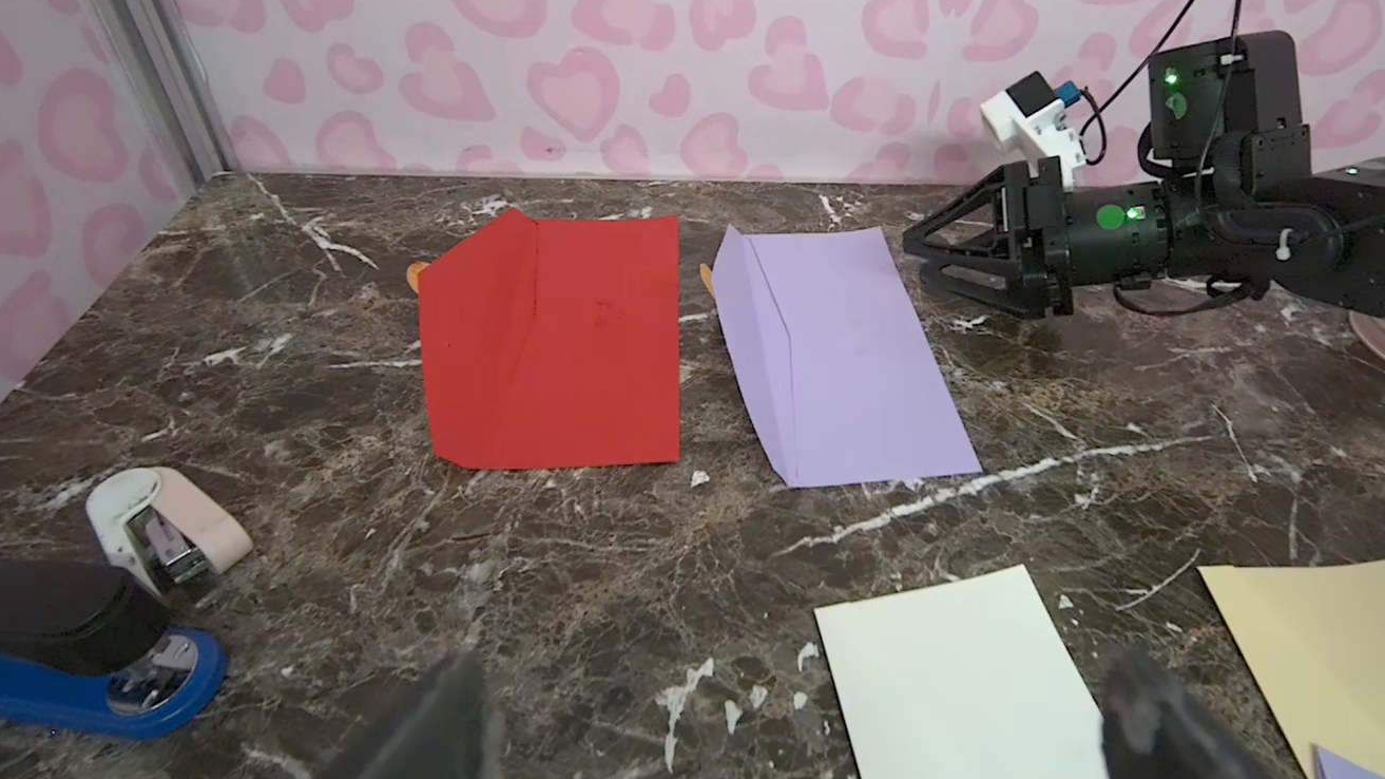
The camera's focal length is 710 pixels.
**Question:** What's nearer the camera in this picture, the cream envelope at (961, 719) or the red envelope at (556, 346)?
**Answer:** The cream envelope

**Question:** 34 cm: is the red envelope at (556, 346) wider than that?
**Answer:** No

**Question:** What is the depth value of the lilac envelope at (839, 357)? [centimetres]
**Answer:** Approximately 44.8 cm

